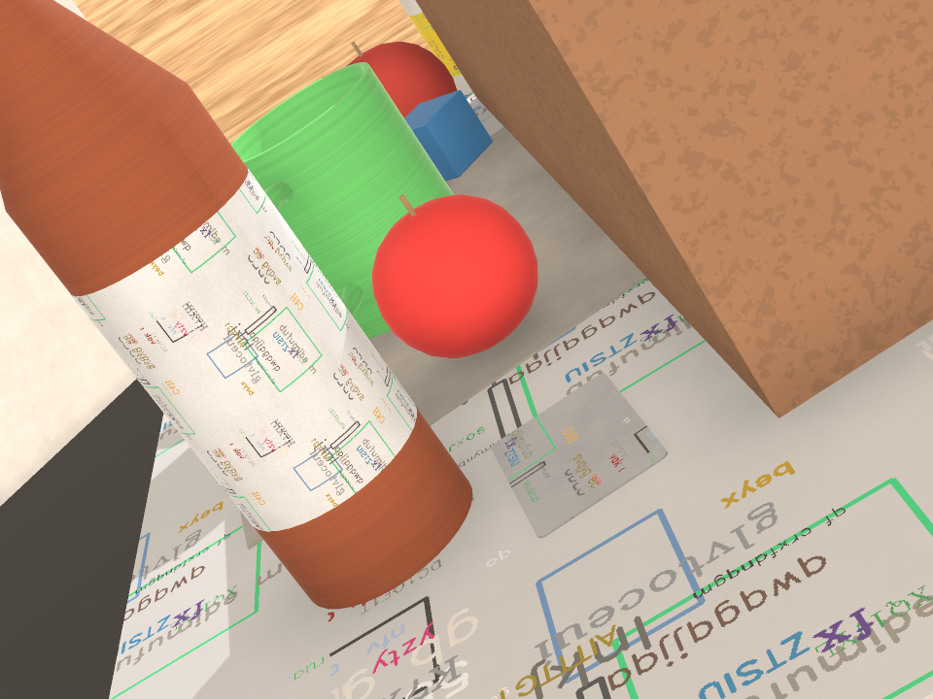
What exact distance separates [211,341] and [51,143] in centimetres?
8.3

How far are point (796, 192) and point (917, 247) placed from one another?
0.154 ft

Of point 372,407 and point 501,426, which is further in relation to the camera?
point 501,426

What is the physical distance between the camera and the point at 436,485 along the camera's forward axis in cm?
57.7

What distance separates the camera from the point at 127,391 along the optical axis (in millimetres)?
4115

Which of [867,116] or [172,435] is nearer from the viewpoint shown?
[867,116]

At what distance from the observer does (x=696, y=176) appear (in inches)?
19.23

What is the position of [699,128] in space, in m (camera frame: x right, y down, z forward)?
(0.072, -0.068, 0.483)

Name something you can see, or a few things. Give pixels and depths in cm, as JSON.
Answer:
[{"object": "cube", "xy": [449, 133], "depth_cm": 94.1}]

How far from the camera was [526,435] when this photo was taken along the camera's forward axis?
612 mm

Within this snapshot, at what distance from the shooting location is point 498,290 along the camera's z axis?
0.667 metres

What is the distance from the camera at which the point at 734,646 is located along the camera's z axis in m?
0.436

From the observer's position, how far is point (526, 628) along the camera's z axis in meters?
0.502

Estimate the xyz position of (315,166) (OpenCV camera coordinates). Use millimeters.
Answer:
(-73, -88, 754)

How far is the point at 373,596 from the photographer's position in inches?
22.58

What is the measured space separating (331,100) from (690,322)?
297 mm

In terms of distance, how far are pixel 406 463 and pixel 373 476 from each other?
0.015 meters

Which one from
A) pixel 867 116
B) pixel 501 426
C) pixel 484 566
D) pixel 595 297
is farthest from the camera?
pixel 595 297
